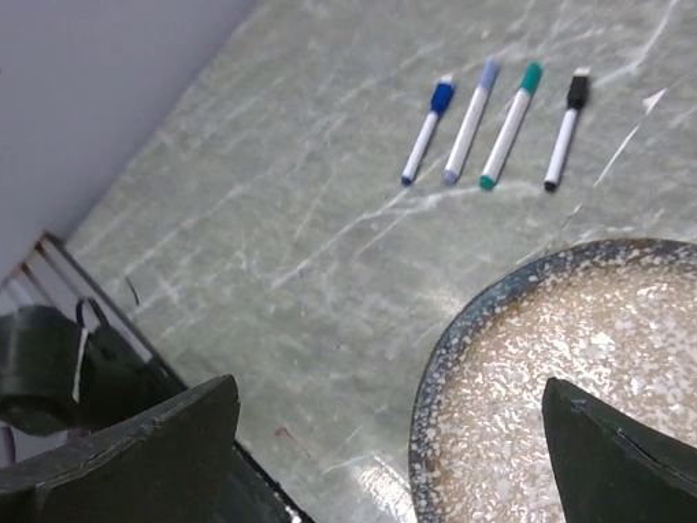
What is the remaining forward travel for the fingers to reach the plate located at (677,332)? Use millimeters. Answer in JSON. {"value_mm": 138}
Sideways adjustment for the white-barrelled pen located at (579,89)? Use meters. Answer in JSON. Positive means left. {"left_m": -0.143}
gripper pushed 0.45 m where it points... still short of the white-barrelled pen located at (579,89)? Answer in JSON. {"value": false}
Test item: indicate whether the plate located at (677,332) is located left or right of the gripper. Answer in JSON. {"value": "right"}
